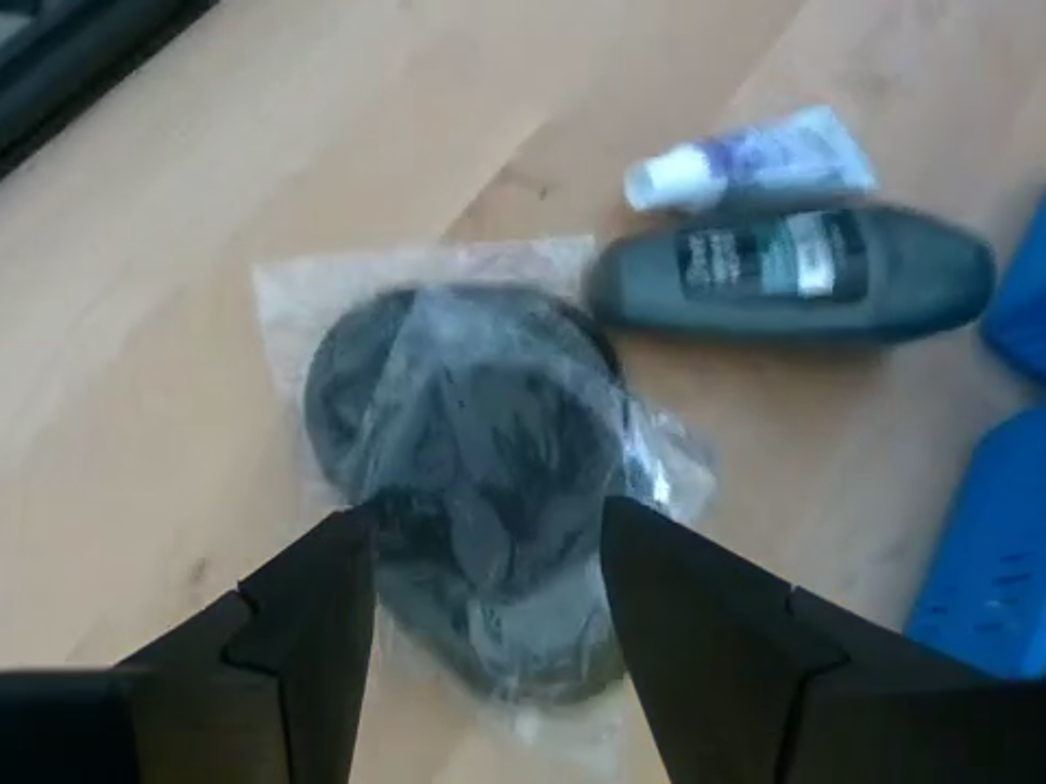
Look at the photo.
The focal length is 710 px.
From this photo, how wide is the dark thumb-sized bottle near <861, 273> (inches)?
Around 1.4 in, I'd say.
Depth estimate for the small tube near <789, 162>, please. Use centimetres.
Close to 23.2 cm.
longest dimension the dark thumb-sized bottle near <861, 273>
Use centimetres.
Looks like 11.4 cm.
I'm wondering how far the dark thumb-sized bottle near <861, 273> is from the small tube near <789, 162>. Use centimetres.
5.7 cm
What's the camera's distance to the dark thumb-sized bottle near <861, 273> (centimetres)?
19.4 cm.
